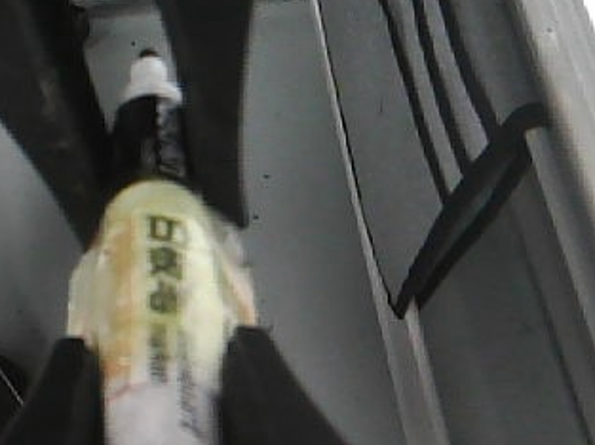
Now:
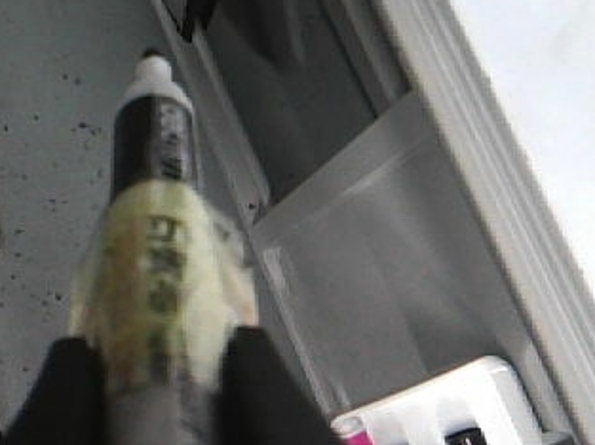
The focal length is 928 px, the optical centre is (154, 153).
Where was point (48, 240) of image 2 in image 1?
out of view
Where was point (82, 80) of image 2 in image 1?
[276, 328]
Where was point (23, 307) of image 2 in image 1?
out of view
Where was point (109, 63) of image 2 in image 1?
[306, 317]
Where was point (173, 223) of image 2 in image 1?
moved
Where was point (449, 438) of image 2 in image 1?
out of view
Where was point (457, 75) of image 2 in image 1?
out of view
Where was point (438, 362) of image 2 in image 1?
out of view
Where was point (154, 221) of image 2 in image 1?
moved
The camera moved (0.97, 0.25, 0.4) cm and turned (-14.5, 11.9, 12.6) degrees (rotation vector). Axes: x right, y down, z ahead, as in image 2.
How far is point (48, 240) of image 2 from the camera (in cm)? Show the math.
Same point in image 1: out of view, so can't triangulate
Depth ≈ 108.1 cm
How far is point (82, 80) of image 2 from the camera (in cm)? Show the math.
Same point in image 1: (276, 328)
Lens distortion: small
With the camera's turn undone = (276, 328) rotated by (14.5, -11.9, -12.6) degrees = (91, 83)
Parallax in x = 91 − 82 = 9 px, too small to triangulate
Depth ≈ 113.8 cm
